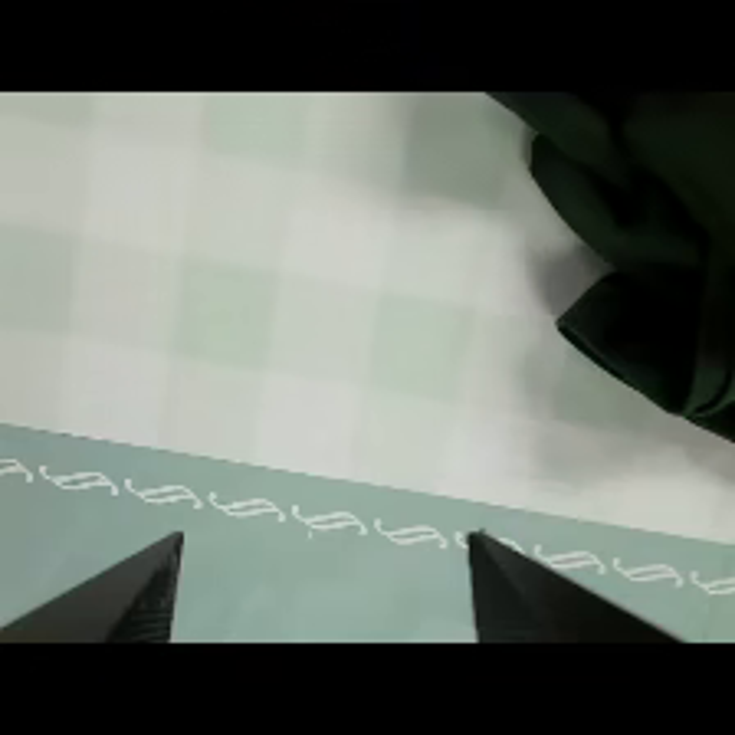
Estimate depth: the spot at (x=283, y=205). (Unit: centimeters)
30.4 centimeters
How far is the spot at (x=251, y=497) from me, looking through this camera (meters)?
0.331 meters
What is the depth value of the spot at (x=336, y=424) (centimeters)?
32.5 centimeters
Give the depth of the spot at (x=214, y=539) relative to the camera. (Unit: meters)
0.335 meters
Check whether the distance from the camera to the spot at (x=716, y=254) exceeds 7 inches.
yes
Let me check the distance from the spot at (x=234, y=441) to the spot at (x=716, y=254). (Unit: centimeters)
20.4 centimeters
